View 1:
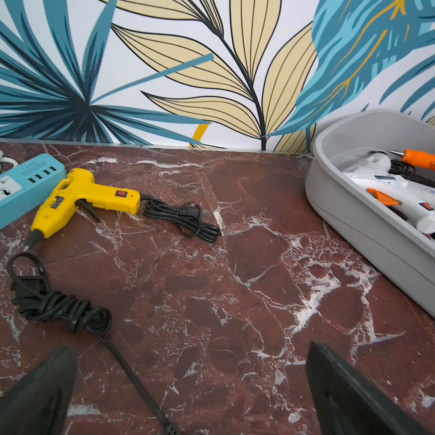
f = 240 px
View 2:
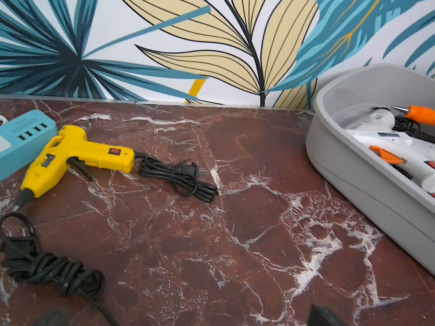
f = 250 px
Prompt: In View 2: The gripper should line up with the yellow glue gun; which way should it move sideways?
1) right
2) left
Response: 2

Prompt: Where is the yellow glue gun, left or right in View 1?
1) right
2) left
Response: 2

